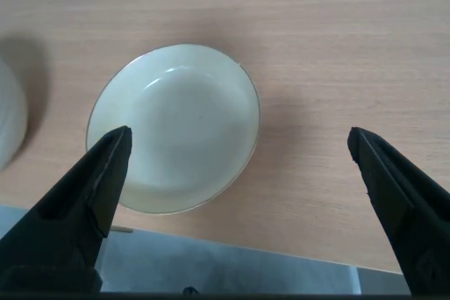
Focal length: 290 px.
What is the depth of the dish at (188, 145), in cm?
23.3
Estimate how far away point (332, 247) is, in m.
0.180
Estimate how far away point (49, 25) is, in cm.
31.3
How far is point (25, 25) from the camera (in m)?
0.321
